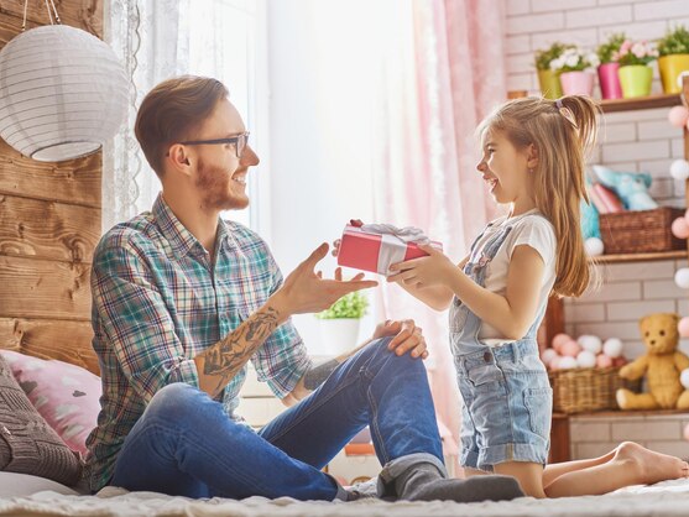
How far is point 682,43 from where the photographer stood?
4146mm

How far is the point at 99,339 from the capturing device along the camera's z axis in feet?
7.03

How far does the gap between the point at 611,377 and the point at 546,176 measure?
1981 millimetres

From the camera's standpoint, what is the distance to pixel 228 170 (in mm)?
2319

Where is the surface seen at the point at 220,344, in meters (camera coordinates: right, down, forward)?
(-0.22, 0.15, 2.03)

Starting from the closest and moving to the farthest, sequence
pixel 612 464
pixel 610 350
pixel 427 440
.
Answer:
pixel 427 440 → pixel 612 464 → pixel 610 350

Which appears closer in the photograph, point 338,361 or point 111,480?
point 111,480

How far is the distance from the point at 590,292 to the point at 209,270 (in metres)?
2.54

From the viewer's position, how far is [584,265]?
2415mm

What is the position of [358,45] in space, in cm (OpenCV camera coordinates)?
(5, -81, 434)

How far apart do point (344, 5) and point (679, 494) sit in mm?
3042

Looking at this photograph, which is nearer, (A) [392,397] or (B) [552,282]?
(A) [392,397]

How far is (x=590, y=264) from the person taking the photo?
2.89 metres

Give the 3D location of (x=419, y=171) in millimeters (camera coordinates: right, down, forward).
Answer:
(269, -311, 4058)

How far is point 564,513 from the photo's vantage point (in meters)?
1.41

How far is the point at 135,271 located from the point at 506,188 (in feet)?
2.71

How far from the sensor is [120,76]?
106 inches

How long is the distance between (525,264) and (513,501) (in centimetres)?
75

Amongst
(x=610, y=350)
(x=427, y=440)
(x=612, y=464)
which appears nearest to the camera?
(x=427, y=440)

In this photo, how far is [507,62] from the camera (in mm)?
4694

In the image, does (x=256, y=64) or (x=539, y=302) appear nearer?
(x=539, y=302)

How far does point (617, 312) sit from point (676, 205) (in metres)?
0.47

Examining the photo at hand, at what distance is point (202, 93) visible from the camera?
90.7 inches
